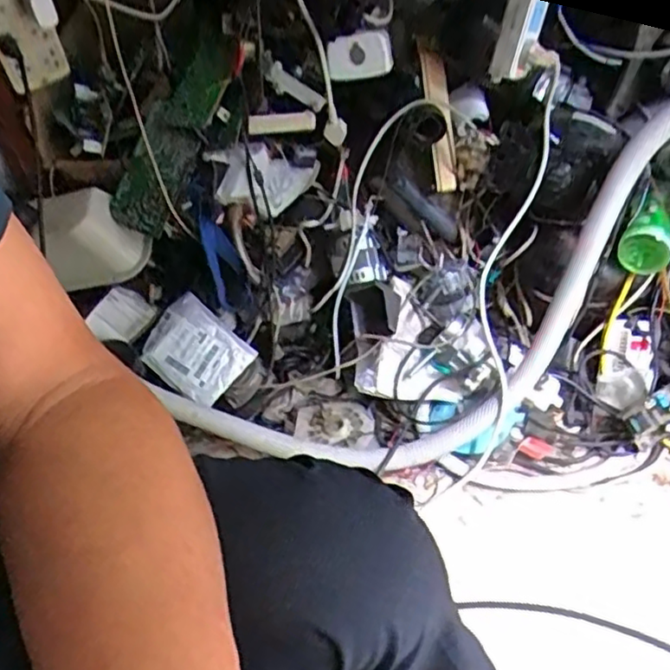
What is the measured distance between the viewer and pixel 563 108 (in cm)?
96.8

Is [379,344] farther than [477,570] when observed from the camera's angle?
Yes

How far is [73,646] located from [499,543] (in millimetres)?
736

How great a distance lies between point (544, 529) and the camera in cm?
87.2

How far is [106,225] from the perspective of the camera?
964 millimetres

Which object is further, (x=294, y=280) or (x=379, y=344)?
(x=294, y=280)

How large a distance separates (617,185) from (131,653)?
0.94 m

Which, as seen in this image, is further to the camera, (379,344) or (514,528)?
(379,344)

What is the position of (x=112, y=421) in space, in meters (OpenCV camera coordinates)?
(-0.102, 0.040, 0.305)

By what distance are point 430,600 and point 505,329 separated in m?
0.79

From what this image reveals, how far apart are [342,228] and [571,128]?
1.183 ft

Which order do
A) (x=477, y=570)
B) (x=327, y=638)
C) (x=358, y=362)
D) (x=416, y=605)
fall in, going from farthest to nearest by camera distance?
(x=358, y=362)
(x=477, y=570)
(x=416, y=605)
(x=327, y=638)

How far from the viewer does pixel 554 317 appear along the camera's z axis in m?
0.99

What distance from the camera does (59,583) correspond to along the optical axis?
9.97 inches

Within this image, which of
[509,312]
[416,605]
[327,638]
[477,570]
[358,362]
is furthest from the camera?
[509,312]

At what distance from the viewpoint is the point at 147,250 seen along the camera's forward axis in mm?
953

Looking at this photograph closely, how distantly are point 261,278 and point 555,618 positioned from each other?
2.000 feet

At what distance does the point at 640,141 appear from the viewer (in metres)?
1.00

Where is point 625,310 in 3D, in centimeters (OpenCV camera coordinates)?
(43.7, -3.7, 99.7)

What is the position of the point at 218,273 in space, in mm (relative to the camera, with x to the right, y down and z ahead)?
(-173, -91, 987)

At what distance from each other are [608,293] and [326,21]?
1.818ft

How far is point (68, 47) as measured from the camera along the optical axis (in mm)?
988

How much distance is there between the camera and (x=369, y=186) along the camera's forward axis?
109.2cm
